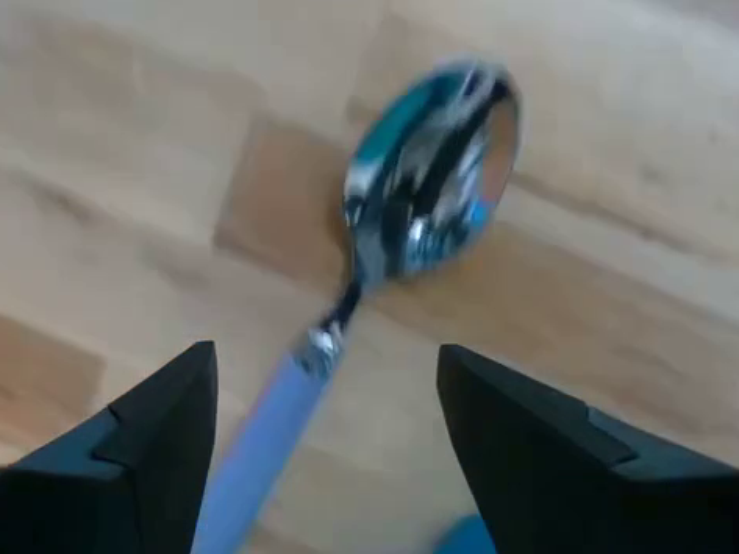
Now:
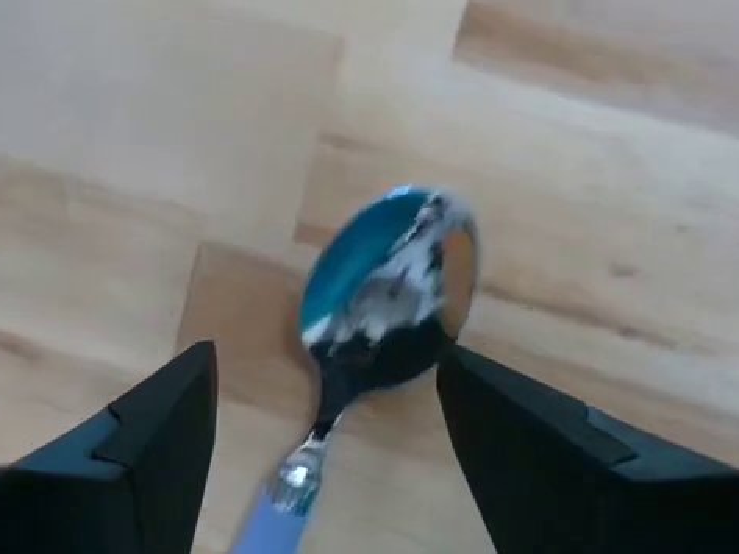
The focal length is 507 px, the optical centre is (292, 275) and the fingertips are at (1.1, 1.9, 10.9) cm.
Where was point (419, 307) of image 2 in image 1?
[454, 192]
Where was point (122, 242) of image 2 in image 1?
[181, 110]
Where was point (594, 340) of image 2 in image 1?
[613, 238]
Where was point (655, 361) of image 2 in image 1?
[667, 263]
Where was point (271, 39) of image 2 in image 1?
out of view
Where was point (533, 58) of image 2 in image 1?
out of view
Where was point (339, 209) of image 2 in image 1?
[389, 90]
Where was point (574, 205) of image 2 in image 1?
[613, 106]
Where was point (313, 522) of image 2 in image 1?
[330, 392]
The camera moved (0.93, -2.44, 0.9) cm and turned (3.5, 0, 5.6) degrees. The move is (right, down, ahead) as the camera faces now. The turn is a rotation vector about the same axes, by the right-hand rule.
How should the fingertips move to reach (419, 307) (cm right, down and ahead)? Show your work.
Match in image 1: (454, 192)
Lens distortion: small
Corrected for the turn = (454, 192) rotated by (-3.5, 0, -5.6) degrees = (445, 208)
Shift in y = 208 − 307 = -99 px
Pixels from centre = 208 − 275 = -67 px
Depth = (focal length × move down − pixels from centre × move ahead) ÷ shift = (507 × (-2.44) − (-67) × 0.9) ÷ (-99) = (-1237.08 − (-60.3)) ÷ (-99) = -1176.78 ÷ (-99) = 11.9 cm
Right of the camera = (x − centre x) × depth ÷ focal length = (419 − 292) × 11.9 ÷ 507 = 3.0 cm
Down from the camera = (y − centre y) × depth ÷ focal length = (307 − 275) × 11.9 ÷ 507 = 0.8 cm
Offset = (right, down, depth) − fingertips = (3.0, 0.8, 11.9) − (1.1, 1.9, 10.9) = (1.9, -1.1, 1.0) cm
Is that point where the fingertips would close? maybe
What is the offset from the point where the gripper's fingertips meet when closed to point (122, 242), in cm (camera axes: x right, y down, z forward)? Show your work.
Match in image 1: (181, 110)
Lens distortion: small
Corrected for the turn = (181, 110) rotated by (-3.5, 0, -5.6) degrees = (169, 155)
Shift in y = 155 − 242 = -87 px
Pixels from centre = 155 − 275 = -120 px
Depth = (focal length × move down − pixels from centre × move ahead) ÷ shift = (507 × (-2.44) − (-120) × 0.9) ÷ (-87) = (-1237.08 − (-108)) ÷ (-87) = -1129.08 ÷ (-87) = 13.0 cm
Right of the camera = (x − centre x) × depth ÷ focal length = (122 − 292) × 13.0 ÷ 507 = -4.4 cm
Down from the camera = (y − centre y) × depth ÷ focal length = (242 − 275) × 13.0 ÷ 507 = -0.8 cm
Offset = (right, down, depth) − fingertips = (-4.4, -0.8, 13.0) − (1.1, 1.9, 10.9) = (-5.5, -2.7, 2.1) cm
Is that point where the fingertips would close? no
